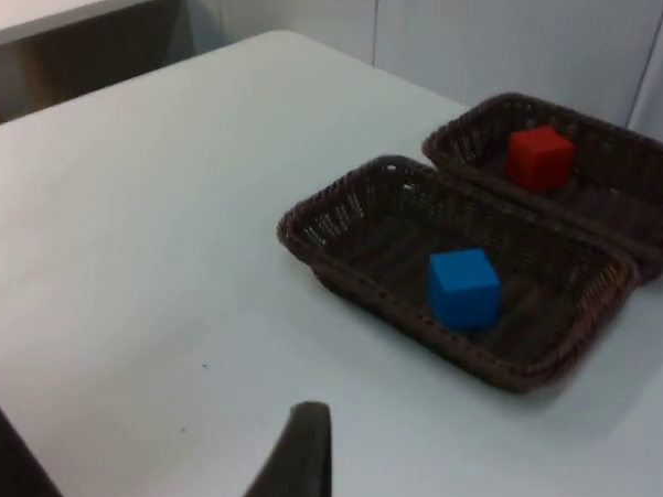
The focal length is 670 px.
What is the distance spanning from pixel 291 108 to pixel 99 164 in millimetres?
274

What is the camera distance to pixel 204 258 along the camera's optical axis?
69.2 cm

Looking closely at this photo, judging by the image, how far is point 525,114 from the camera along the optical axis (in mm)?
813

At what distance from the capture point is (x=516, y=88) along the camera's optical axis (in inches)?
34.50

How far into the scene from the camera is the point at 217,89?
0.986 metres

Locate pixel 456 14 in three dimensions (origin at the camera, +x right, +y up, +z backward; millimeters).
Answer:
(163, 306, -897)

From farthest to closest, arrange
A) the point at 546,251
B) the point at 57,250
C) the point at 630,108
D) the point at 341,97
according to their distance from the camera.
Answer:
the point at 341,97, the point at 630,108, the point at 57,250, the point at 546,251

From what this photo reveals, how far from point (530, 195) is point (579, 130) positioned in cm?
16.6

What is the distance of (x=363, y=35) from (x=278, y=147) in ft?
0.938

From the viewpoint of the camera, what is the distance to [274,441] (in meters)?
0.521

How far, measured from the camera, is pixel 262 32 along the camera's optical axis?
4.013 ft

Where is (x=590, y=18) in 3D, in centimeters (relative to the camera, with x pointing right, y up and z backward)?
(28.9, 25.7, -76.8)

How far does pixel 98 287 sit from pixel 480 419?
0.379 meters

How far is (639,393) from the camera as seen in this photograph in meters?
0.562

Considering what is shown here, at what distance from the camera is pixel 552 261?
2.085ft

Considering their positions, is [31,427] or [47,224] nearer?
[31,427]

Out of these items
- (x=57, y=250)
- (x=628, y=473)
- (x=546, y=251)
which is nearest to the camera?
(x=628, y=473)

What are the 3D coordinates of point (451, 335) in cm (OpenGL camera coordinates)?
(9.5, -6.9, -53.0)

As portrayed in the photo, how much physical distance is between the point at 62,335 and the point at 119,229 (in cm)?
15.7

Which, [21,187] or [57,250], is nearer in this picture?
[57,250]

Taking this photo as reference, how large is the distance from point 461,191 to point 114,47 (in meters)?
1.109

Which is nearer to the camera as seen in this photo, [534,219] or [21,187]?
[534,219]

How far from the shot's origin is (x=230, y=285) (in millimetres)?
659
